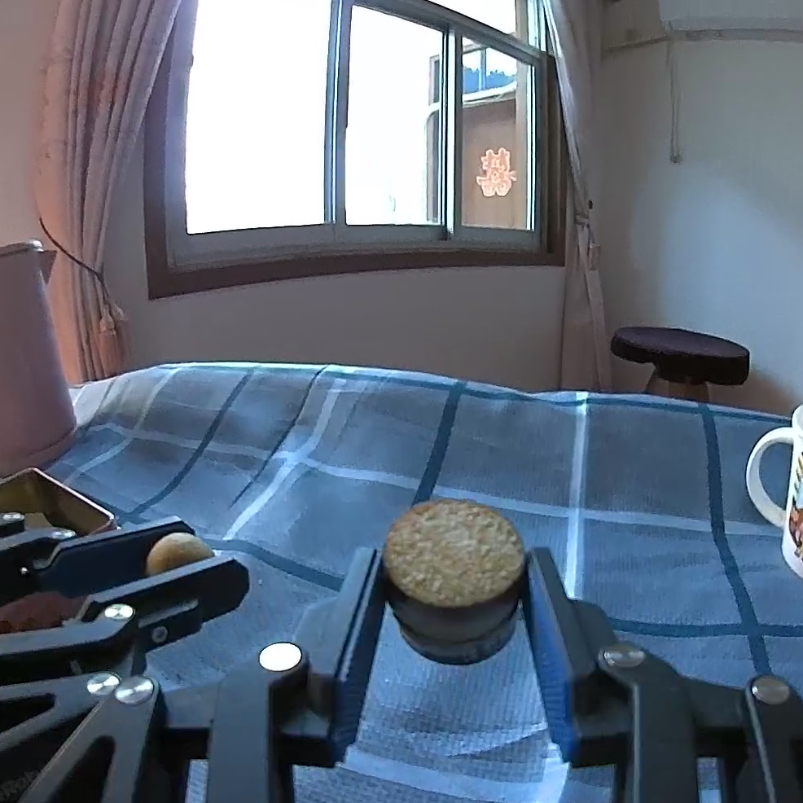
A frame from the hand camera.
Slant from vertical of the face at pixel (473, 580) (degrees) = 74
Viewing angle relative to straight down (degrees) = 70
